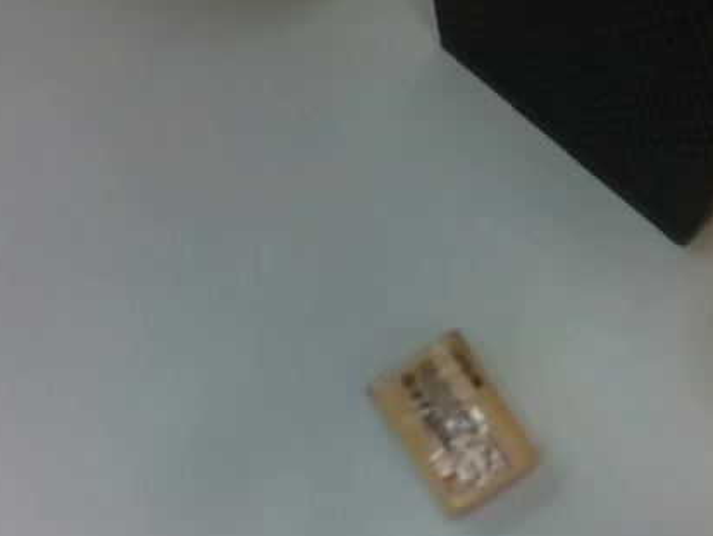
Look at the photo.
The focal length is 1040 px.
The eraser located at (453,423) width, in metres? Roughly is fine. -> about 0.02 m
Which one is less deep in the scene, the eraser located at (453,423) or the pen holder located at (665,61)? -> the pen holder
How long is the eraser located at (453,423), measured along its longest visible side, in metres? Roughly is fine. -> about 0.03 m
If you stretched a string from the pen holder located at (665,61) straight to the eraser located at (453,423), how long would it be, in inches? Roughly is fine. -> about 3 in
